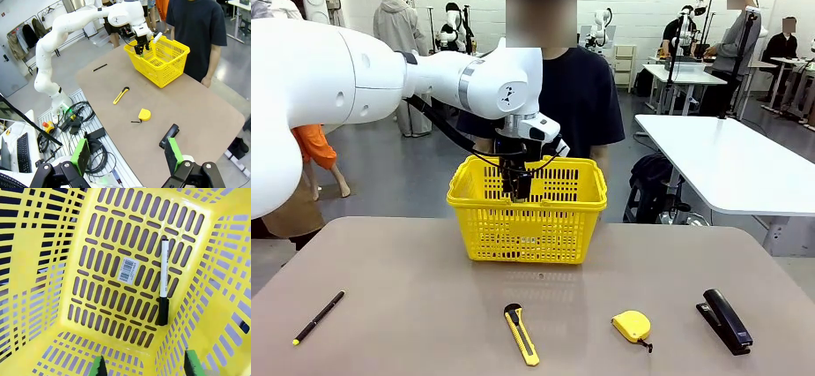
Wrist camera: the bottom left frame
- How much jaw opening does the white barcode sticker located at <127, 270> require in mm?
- 24 mm
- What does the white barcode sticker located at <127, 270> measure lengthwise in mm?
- 38 mm
